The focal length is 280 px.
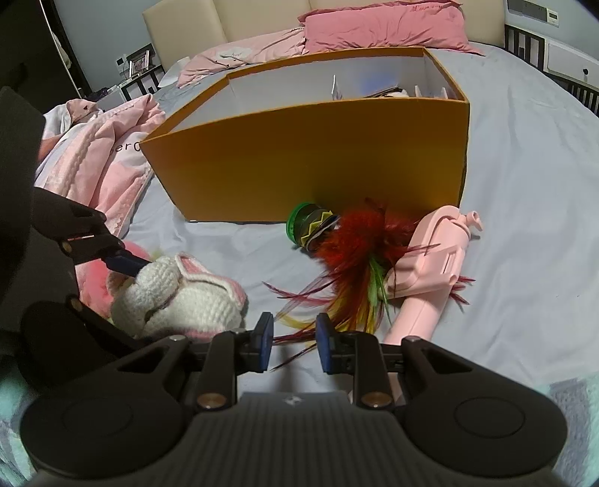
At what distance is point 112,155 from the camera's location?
15.28 inches

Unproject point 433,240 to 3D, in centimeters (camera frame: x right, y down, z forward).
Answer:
(9.4, -0.3, 18.2)

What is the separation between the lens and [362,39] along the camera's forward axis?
82.4cm

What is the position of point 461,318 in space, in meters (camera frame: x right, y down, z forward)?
(0.117, 0.053, 0.173)

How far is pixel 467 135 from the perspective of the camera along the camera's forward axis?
160mm

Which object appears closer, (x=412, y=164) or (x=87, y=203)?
(x=412, y=164)

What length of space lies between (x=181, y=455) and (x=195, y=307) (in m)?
0.16

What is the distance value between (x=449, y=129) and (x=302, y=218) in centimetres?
13.7

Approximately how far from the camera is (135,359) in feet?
0.21

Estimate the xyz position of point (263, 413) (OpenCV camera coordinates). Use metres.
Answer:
(-0.008, 0.036, 0.052)

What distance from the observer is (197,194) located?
10.98 inches

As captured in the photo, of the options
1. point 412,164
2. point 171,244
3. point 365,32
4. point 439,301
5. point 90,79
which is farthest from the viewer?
point 90,79

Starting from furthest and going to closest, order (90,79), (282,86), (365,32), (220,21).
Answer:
(90,79)
(220,21)
(365,32)
(282,86)

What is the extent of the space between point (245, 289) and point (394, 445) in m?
0.20

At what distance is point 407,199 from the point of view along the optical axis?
0.707ft

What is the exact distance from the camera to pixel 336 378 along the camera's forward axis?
0.17 metres

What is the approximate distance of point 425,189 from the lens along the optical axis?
0.20m

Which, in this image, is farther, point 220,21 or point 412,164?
point 220,21

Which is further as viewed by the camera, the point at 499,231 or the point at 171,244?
the point at 171,244

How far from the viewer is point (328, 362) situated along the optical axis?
0.09 meters

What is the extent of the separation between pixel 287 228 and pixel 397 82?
26.1cm

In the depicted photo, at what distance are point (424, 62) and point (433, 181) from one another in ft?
0.70

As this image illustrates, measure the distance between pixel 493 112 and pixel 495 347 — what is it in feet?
1.37
